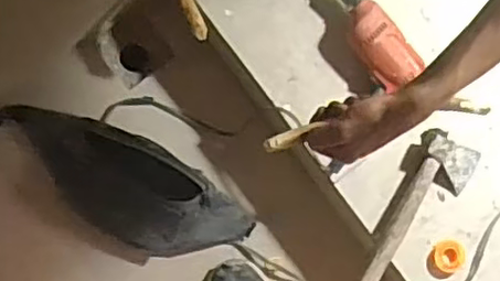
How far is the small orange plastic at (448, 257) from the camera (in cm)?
115.6
